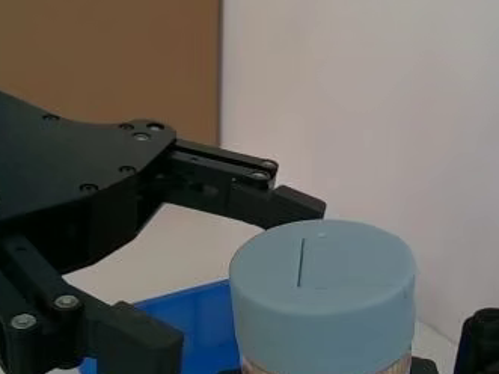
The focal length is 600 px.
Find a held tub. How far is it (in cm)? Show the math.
Position in the image: (324, 338)
Edge pixels: (242, 372), (409, 359)
Span in pixels = √((409 − 242)² + (372 − 359)²) = 168 px
Physical span ≈ 4.0 cm
Distance = focal length × physical span / span in pixels = 600 × 4.0 / 168 = 14.3 cm
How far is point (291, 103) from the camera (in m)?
0.791
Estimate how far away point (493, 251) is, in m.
0.574
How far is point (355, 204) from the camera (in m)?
0.728
